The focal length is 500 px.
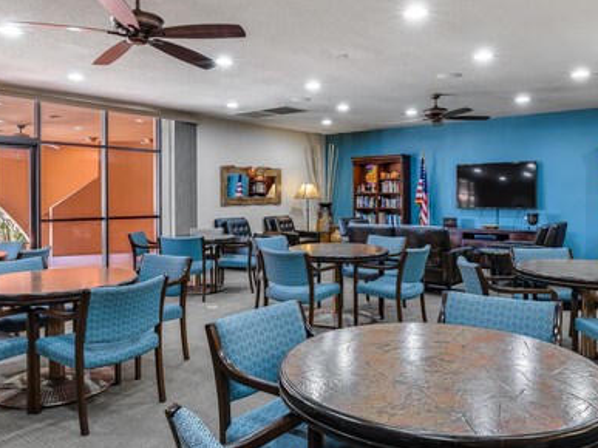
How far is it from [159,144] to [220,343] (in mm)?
7084

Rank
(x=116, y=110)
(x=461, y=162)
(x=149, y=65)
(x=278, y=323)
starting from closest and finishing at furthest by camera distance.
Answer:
(x=278, y=323)
(x=149, y=65)
(x=116, y=110)
(x=461, y=162)

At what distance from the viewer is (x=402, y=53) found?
4974 mm

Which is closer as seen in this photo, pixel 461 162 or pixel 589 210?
pixel 589 210

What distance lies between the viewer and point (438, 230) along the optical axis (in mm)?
6197

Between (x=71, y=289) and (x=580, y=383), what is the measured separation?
2753 mm

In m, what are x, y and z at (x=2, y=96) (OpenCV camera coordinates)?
(-3.82, -1.65, 6.48)

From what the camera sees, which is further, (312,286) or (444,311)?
(312,286)

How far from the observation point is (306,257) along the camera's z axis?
4.40 metres

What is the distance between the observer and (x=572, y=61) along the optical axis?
5.15 m

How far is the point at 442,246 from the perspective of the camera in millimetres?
6192

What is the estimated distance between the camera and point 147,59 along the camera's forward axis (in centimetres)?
524

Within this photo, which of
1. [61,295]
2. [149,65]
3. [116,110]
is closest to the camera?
[61,295]

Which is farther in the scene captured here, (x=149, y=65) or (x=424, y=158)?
(x=424, y=158)

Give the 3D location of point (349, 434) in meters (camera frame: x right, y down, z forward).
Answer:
(0.13, 0.54, 1.29)

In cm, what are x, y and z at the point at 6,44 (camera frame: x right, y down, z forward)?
(-273, -169, 468)

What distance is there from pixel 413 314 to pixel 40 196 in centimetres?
527

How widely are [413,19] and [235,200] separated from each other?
596 centimetres

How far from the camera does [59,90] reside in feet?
22.2

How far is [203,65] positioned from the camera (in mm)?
4118

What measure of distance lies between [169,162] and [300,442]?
727cm

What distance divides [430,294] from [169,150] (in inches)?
192

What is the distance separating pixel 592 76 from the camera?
5.82 meters
